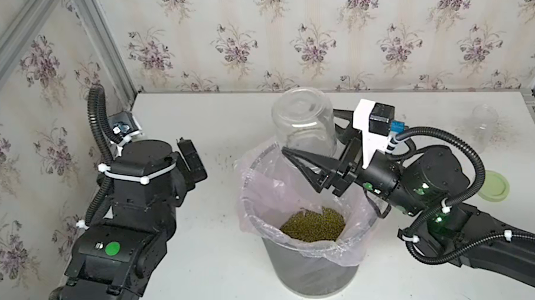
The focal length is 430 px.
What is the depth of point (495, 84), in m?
1.283
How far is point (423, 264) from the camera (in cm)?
57.4
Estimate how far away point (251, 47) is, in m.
1.162
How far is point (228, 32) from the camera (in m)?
1.125
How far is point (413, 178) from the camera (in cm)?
54.6
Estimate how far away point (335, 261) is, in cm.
64.5
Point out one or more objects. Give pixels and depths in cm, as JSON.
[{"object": "green mung beans pile", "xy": [323, 224], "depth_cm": 92.5}]
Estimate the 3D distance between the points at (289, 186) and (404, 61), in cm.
56.0
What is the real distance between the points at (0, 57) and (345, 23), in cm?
73.4
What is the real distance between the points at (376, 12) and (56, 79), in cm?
75.6
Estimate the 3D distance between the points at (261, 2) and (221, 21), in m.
0.119
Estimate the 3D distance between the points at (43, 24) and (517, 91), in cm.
119.7
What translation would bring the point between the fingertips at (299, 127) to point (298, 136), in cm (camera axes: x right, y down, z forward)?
-0.4, 1.4, 4.0
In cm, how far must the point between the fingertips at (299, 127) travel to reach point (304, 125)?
6.1
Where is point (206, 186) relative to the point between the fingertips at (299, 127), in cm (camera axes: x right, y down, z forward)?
-14.5, 9.1, 5.0
